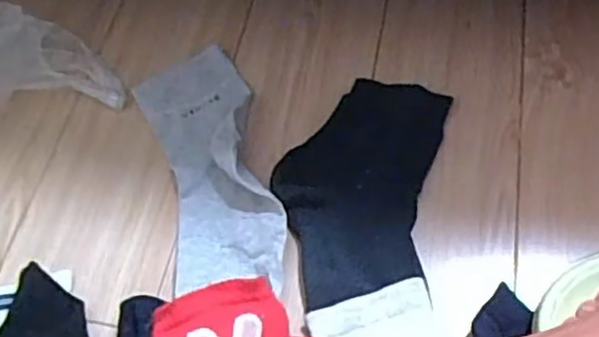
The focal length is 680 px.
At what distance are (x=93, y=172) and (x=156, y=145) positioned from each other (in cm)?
5.5

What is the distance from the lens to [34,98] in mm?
572

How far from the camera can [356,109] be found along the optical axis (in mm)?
544

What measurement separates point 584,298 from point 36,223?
1.306ft

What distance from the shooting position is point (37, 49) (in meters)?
0.58

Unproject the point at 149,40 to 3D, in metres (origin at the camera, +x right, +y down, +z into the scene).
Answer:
(-0.131, -0.112, 0.601)

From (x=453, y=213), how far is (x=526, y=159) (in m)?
0.08

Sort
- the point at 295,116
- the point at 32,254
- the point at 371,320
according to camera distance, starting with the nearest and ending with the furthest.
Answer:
the point at 371,320, the point at 32,254, the point at 295,116

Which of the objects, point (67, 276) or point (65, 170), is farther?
point (65, 170)

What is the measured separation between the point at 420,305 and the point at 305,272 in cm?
8.2

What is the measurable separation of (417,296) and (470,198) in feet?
0.32

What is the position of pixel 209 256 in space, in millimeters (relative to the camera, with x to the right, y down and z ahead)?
(-65, 64, 497)

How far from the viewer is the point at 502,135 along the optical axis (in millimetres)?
537

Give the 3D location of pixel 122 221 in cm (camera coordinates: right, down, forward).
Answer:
(-13.4, 4.0, 52.2)

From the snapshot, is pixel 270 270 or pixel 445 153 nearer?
pixel 270 270

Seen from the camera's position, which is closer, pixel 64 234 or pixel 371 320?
pixel 371 320

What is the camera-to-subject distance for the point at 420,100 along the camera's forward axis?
1.809ft

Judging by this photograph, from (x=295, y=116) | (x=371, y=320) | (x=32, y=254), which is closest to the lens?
(x=371, y=320)

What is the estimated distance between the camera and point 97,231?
1.708ft

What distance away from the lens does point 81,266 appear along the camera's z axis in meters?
0.50

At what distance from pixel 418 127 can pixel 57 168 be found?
0.29 m

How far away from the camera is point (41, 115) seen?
1.870 ft

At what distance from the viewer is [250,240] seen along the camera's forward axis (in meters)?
0.49
